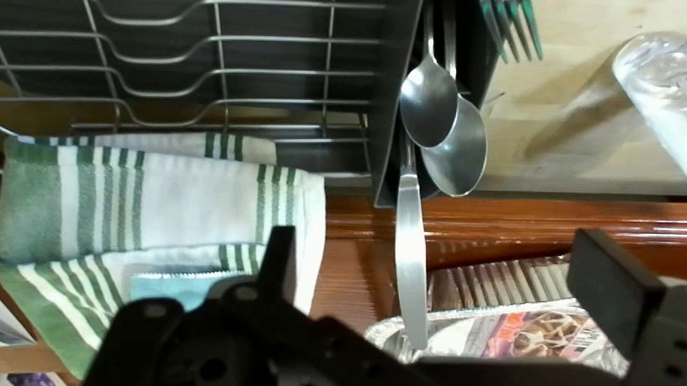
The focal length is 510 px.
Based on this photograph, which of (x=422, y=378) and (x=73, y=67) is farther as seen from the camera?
(x=73, y=67)

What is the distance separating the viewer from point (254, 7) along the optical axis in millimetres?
374

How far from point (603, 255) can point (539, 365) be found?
5.9 cm

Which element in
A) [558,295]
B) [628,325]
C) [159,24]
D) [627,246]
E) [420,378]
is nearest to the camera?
[420,378]

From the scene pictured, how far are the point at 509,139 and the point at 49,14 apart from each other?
44.9 centimetres

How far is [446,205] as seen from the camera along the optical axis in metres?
0.44

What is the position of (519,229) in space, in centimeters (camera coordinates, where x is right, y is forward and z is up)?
(15.1, 44.0, -3.1)

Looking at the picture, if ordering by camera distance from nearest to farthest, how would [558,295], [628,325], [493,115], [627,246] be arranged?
1. [628,325]
2. [558,295]
3. [627,246]
4. [493,115]

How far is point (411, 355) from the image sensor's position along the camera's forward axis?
0.49m

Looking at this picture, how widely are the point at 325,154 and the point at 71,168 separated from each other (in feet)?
0.63

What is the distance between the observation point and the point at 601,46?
1.586ft

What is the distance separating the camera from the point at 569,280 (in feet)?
0.53

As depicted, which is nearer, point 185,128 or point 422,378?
point 422,378

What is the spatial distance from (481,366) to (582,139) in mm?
546

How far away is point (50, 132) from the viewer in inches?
17.22

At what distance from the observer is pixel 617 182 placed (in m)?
0.64

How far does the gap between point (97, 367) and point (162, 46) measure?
1.117ft

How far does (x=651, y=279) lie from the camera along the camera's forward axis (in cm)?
12.7

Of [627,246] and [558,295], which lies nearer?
[558,295]

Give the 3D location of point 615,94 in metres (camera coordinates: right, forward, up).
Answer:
(0.280, 0.530, 0.102)

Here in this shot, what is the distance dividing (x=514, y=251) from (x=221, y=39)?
0.30 meters

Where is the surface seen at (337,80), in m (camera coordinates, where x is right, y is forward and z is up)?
(-0.005, 0.429, 0.095)

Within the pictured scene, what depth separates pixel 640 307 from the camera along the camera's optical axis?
0.413ft
